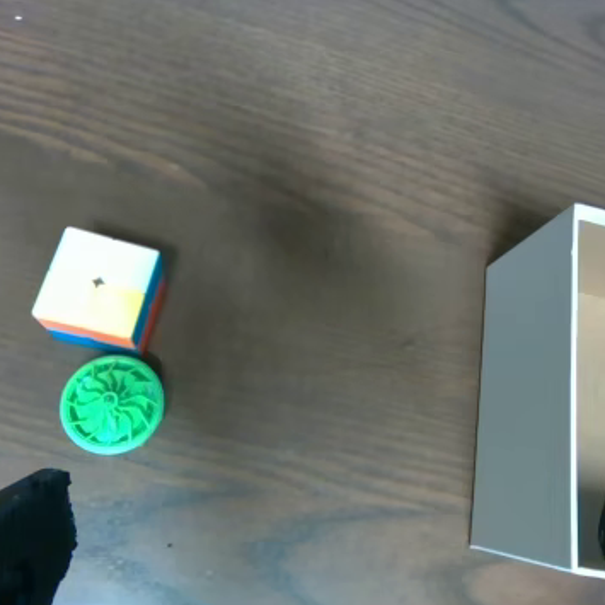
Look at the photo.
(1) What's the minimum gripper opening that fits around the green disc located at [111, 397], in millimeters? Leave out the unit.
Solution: 51
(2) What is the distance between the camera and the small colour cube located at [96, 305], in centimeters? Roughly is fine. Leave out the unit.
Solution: 28
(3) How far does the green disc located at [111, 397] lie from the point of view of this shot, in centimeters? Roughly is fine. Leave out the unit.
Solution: 29
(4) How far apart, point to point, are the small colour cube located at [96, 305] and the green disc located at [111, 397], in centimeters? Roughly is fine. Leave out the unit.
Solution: 5
